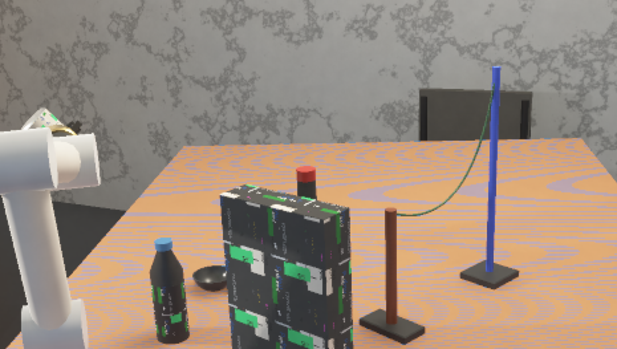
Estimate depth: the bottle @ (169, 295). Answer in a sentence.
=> The bottle @ (169, 295) sits 1.32 meters from the camera.
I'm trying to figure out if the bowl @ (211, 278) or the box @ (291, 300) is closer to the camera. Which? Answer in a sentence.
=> Between the bowl @ (211, 278) and the box @ (291, 300), the lens is nearest to the box.
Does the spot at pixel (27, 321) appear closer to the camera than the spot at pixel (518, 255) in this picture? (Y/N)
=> Y
